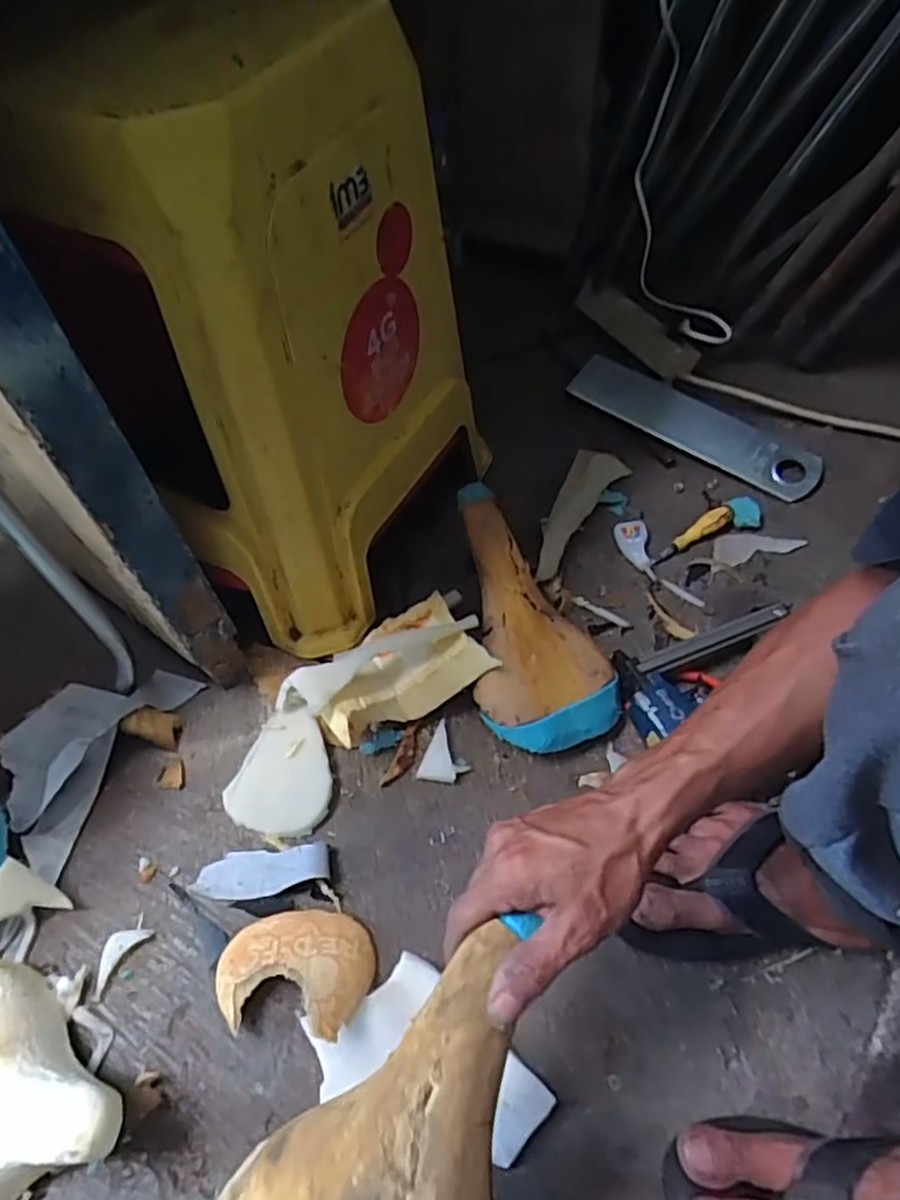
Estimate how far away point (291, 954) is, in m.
0.536
